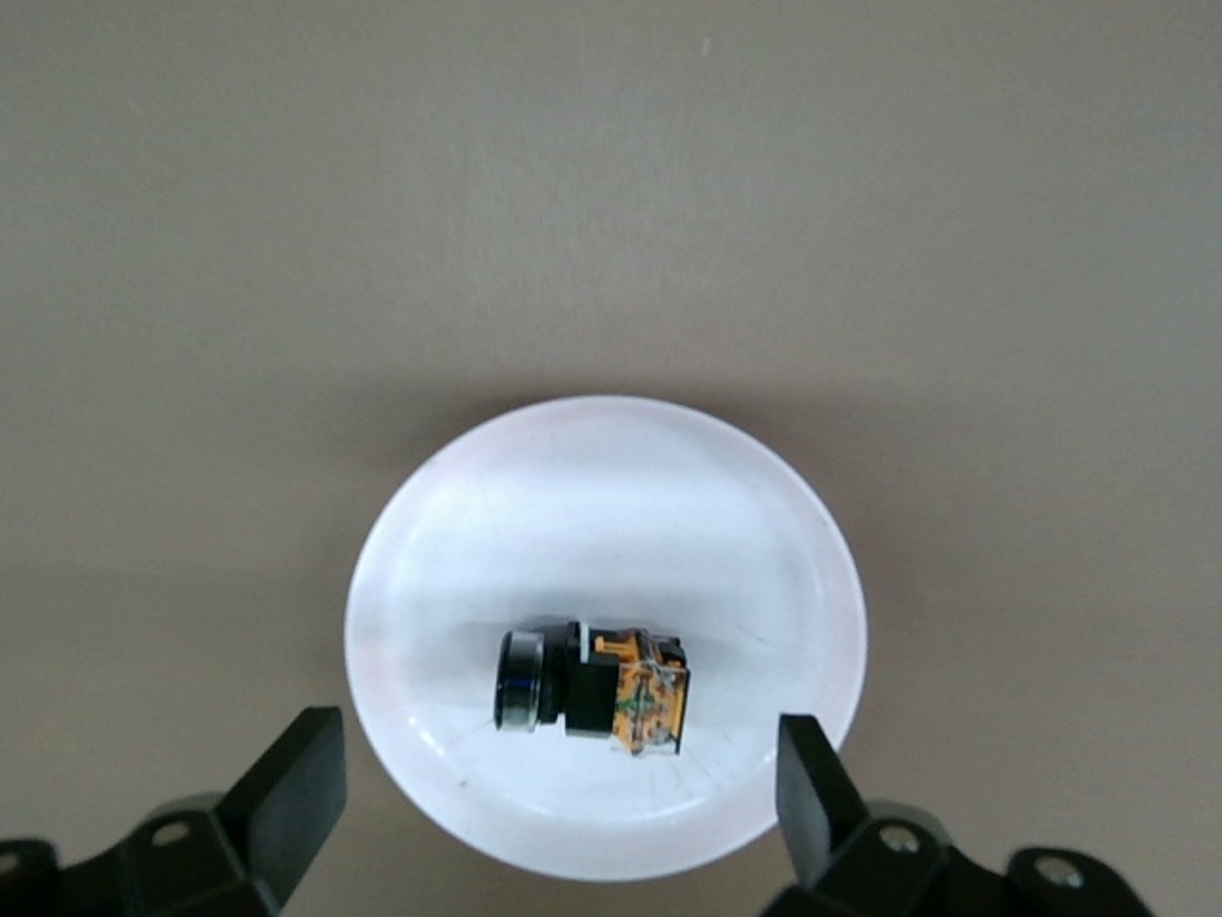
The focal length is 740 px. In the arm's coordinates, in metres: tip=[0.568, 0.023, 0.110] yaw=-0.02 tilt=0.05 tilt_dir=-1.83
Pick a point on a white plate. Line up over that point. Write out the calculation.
White plate: at (600, 511)
Going straight down, the gripper lands at: (587, 572)
Gap right in the image ≈ 0.006 m
Gap up in the image ≈ 0.024 m
Image right, in the arm's axes = (cos(yaw), sin(yaw)) = (cos(-0.02), sin(-0.02)) = (1.000, -0.020)
Image up, in the arm's axes = (-sin(yaw), cos(yaw)) = (0.020, 1.000)
Move = gap right × image right + gap up × image up = 0.006 × (1.000, -0.020) + 0.024 × (0.020, 1.000) = (0.006, 0.024) m
New position = tip + move = (0.568, 0.023) + (0.006, 0.024) = (0.574, 0.047) m
Length of the move = √(0.006² + 0.024²) = 0.025 m
Lined up to begin with (within 0.02 m)? 0.025 ≥ 0.02, so no
